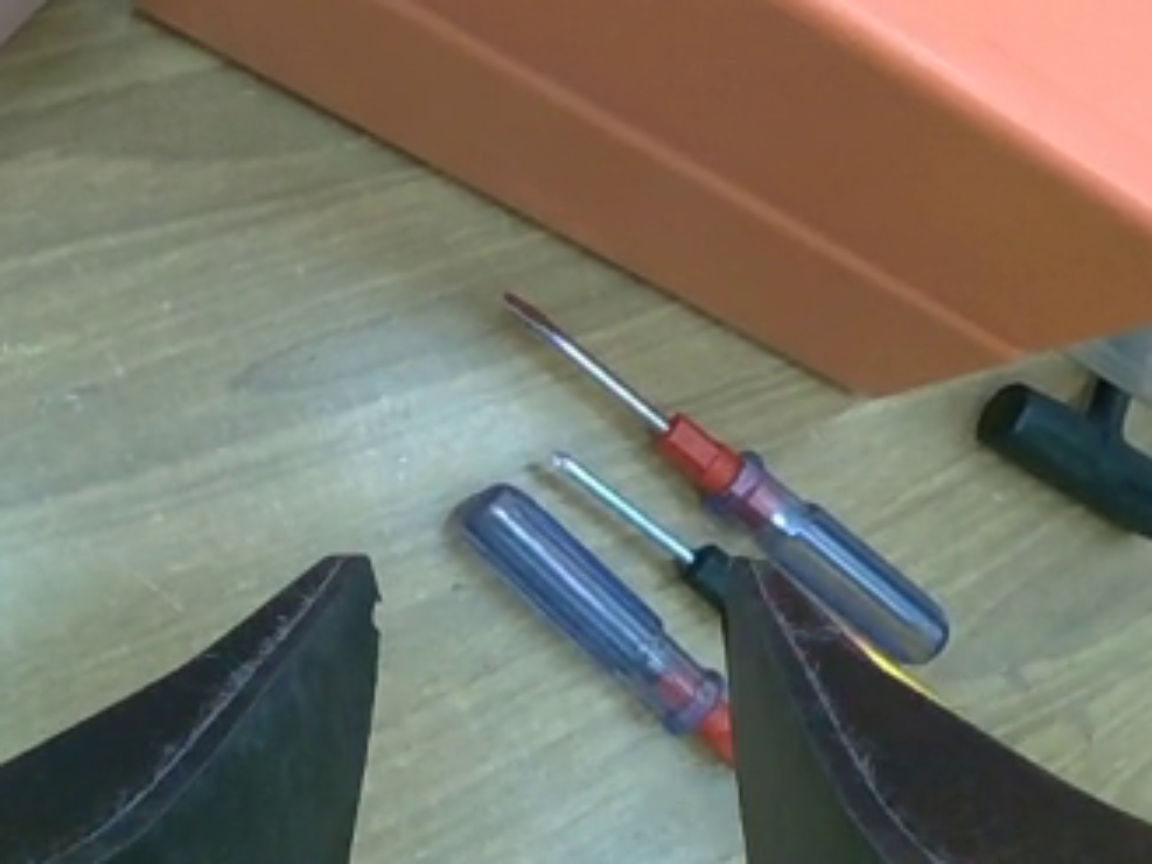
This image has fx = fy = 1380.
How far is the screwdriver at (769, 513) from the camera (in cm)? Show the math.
True size ≈ 15.9 cm
Edges: (504, 297), (938, 651)
Size in the image = sqrt((938 - 504)^2 + (651 - 297)^2) = 560 px
Distance from the camera = focal length * true size / size in the image = 1380 * 15.9 / 560 = 39.2 cm
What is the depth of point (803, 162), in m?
0.29
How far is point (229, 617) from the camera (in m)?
0.33
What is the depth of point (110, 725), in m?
0.10
